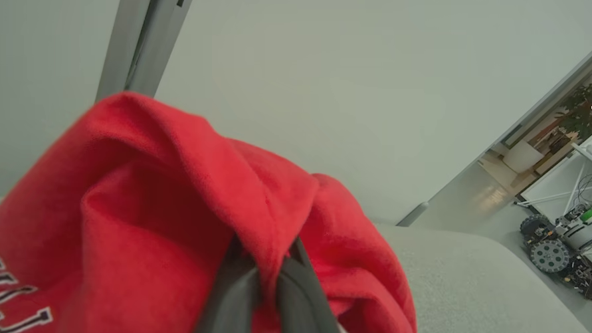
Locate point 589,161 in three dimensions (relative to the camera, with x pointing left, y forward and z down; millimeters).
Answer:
(-2553, 3098, -35)

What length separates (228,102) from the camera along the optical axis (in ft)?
1.81

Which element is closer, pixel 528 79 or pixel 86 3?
pixel 86 3

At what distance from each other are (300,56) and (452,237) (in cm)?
43.6

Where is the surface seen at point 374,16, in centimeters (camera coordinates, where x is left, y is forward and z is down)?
(-12.3, 55.1, -23.8)

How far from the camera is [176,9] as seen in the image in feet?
1.38

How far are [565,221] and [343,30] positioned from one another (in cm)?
265.3

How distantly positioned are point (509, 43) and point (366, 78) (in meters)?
0.34

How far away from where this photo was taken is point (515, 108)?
0.94 meters

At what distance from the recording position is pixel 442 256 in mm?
548

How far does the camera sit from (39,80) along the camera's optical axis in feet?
1.29

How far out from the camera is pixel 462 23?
2.098 ft

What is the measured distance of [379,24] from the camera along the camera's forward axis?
1.863 feet

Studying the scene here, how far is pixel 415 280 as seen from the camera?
431mm

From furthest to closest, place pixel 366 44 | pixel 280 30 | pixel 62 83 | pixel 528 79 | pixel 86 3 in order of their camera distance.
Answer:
pixel 528 79 > pixel 366 44 > pixel 280 30 > pixel 62 83 > pixel 86 3

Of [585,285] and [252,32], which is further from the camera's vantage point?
[585,285]

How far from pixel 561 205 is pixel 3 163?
391.7 centimetres
